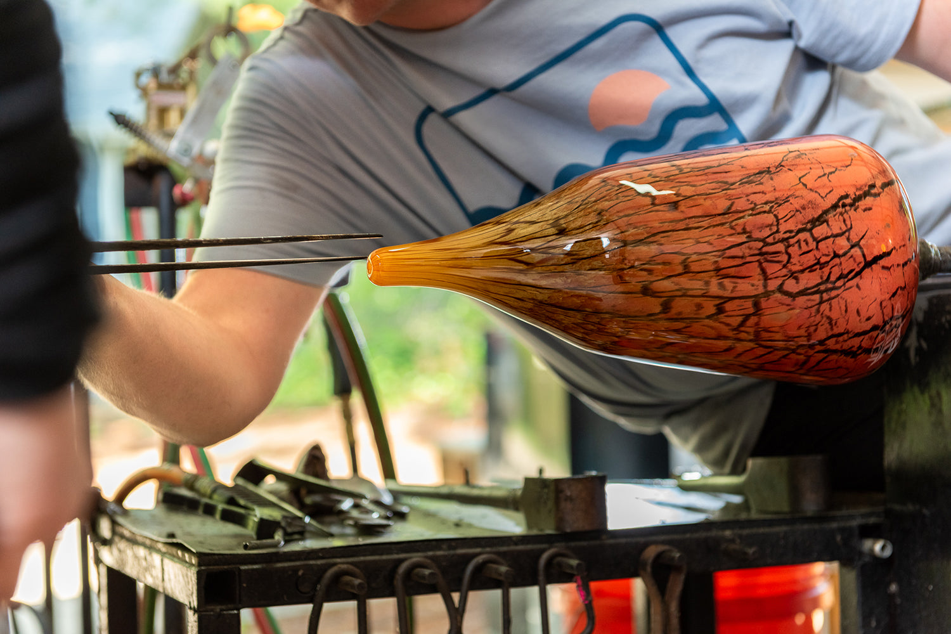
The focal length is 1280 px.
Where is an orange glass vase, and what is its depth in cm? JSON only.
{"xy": [702, 262], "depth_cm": 82.7}
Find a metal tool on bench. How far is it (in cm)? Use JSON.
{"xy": [530, 500], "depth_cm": 102.4}
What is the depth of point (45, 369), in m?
0.578
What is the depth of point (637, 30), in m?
1.137
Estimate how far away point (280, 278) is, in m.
1.153
